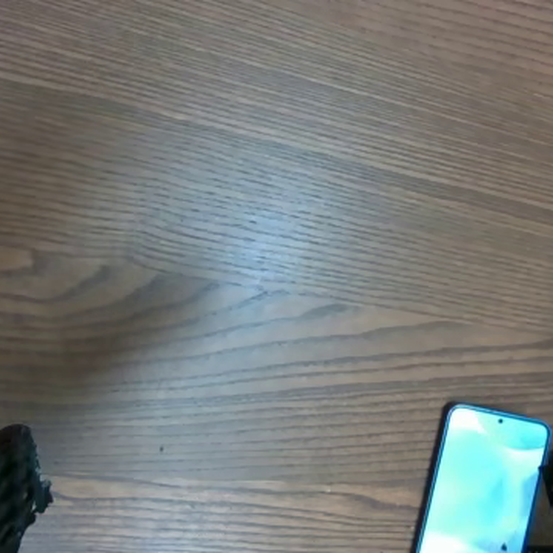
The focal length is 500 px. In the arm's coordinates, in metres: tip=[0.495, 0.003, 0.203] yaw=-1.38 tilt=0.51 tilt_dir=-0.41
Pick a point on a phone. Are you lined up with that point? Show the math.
Phone: at (489, 476)
Where the gripper would land: (173, 320)
Gap right in the picture ≈ 0.221 m
Gap up in the picture ≈ -0.118 m
Picture right, in the arm's axes = (cos(yaw), sin(yaw)) = (cos(-1.38), sin(-1.38)) = (0.190, -0.982)
Picture up, in the arm's axes = (-sin(yaw), cos(yaw)) = (0.982, 0.190)
Move = gap right × picture right + gap up × picture up = 0.221 × (0.190, -0.982) + (-0.118) × (0.982, 0.190) = (-0.074, -0.239) m
Target = tip + move = (0.495, 0.003) + (-0.074, -0.239) = (0.421, -0.236) m
Distance to move = √((-0.074)² + (-0.239)²) = 0.250 m
Lined up (within 0.02 m)? 0.250 ≥ 0.02, so no
